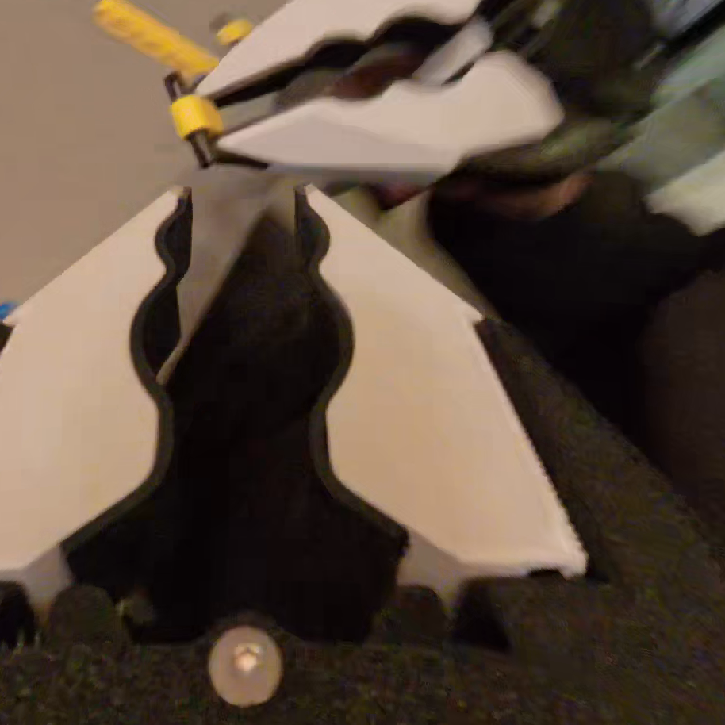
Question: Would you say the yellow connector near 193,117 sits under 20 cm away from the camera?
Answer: Yes.

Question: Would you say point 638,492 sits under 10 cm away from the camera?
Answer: Yes.

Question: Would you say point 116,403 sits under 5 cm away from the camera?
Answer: No.

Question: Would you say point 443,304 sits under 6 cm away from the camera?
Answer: No.

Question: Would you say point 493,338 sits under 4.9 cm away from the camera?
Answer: No.

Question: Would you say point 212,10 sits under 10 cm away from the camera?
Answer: No.

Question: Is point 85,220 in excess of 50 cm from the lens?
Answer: No.

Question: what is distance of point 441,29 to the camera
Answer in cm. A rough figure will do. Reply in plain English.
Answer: About 18 cm from the camera.

